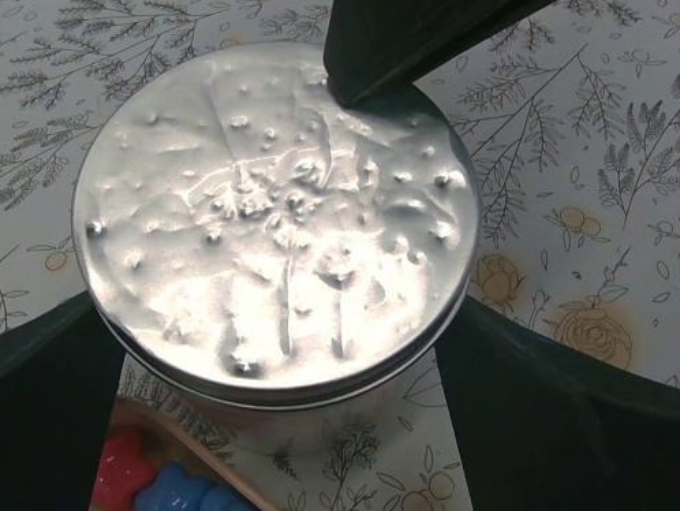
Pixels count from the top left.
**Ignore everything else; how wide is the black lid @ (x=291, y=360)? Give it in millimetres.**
No black lid in view, so I can't say.

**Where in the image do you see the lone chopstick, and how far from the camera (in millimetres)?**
No lone chopstick in view, so I can't say.

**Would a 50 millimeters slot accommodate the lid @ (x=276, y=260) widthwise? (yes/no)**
No

